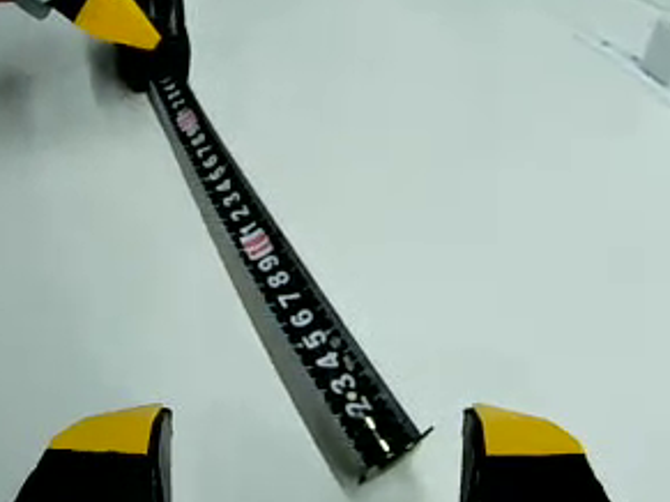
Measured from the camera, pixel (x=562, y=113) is 300 mm away.
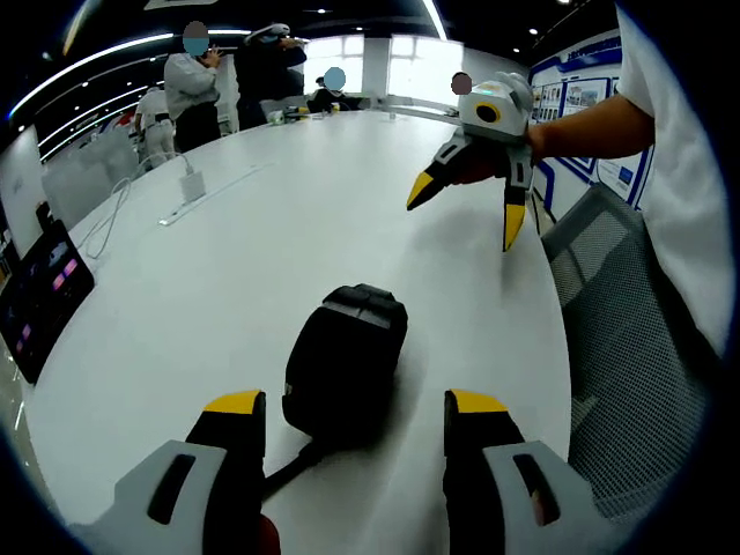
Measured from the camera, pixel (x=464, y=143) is 234 mm away.
